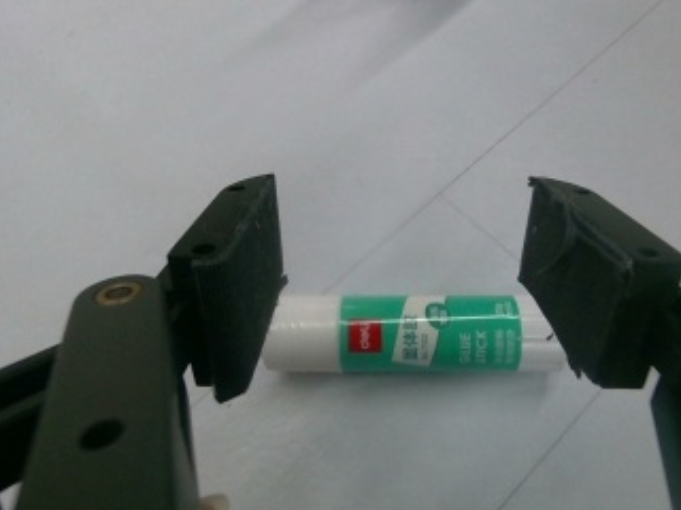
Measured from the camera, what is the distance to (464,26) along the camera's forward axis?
22.8 centimetres

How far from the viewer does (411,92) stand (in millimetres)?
215

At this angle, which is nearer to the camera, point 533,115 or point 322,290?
point 322,290

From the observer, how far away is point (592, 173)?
0.602ft

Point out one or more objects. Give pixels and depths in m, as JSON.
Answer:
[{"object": "green-and-white glue stick", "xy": [416, 336], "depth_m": 0.143}]

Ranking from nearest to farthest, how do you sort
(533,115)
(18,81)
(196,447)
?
(196,447), (533,115), (18,81)

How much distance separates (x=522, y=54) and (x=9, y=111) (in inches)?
10.11

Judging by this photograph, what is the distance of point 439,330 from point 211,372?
0.254 ft

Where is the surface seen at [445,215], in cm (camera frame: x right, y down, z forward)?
(4.3, -1.6, 18.5)

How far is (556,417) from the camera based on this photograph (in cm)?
14.8

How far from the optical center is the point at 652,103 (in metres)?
0.193

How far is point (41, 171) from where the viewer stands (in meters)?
0.224

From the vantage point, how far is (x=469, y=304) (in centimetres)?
14.6

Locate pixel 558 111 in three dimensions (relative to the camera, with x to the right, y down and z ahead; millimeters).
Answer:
(97, -64, 199)

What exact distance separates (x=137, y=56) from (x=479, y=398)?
23.8cm

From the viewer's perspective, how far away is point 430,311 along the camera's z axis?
0.145 meters

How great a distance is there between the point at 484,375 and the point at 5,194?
8.77 inches

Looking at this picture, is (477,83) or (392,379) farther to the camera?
(477,83)
